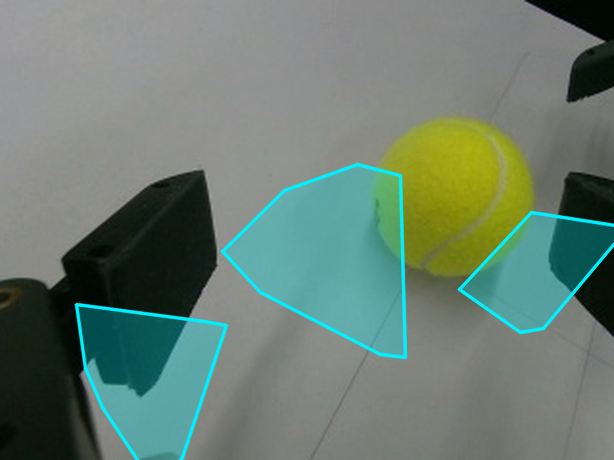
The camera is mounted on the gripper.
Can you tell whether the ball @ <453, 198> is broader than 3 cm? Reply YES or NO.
YES

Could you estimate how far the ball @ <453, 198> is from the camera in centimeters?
14.8

